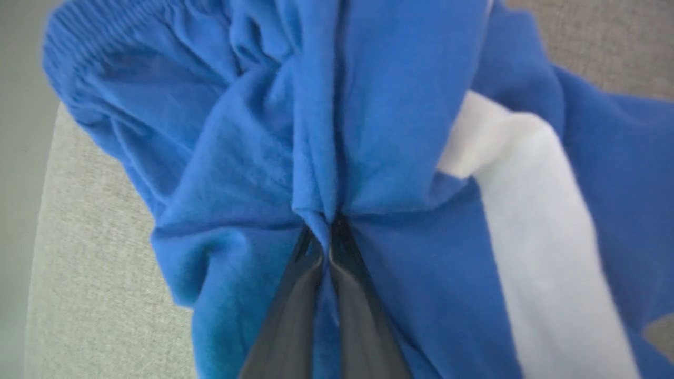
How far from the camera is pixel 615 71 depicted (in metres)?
0.117

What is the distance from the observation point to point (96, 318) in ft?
0.445

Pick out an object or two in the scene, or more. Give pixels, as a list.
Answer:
- garment [379, 148]

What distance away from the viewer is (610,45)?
0.118 metres
